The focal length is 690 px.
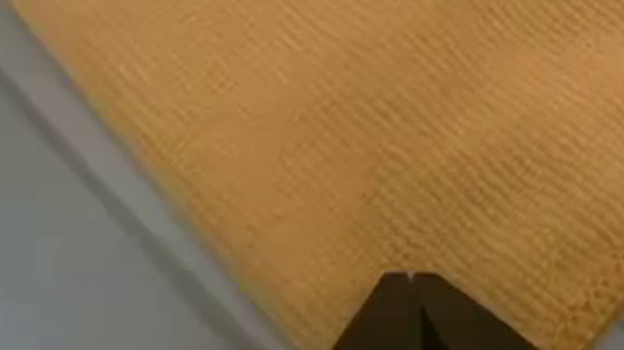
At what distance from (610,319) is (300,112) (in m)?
0.063

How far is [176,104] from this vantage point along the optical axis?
0.127m

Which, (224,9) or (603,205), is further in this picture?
(224,9)

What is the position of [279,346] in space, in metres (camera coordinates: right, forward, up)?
(-0.005, 0.116, -0.029)

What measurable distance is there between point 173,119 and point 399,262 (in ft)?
0.158

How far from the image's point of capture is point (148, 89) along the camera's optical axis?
128 millimetres

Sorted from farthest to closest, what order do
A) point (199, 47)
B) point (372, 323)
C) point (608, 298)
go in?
1. point (199, 47)
2. point (608, 298)
3. point (372, 323)

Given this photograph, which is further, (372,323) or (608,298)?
(608,298)

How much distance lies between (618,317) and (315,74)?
6.6cm

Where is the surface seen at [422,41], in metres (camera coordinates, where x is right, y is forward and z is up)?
(0.020, 0.124, 0.024)

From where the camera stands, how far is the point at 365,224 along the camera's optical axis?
0.383 feet

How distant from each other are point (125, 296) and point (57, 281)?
1.3 centimetres

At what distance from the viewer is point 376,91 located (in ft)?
0.402

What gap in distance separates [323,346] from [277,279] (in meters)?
0.014

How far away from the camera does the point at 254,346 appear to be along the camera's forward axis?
11.6 centimetres

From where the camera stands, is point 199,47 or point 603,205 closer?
point 603,205

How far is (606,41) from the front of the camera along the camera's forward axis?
118 millimetres

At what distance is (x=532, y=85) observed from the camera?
4.64 inches

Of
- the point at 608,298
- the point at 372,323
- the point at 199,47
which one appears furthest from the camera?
the point at 199,47

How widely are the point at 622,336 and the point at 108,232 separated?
0.296 feet

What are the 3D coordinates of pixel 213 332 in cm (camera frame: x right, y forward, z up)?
(-1.7, 11.8, -2.7)

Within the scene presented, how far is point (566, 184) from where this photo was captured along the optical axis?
0.366ft

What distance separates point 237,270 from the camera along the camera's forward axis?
11.9 cm
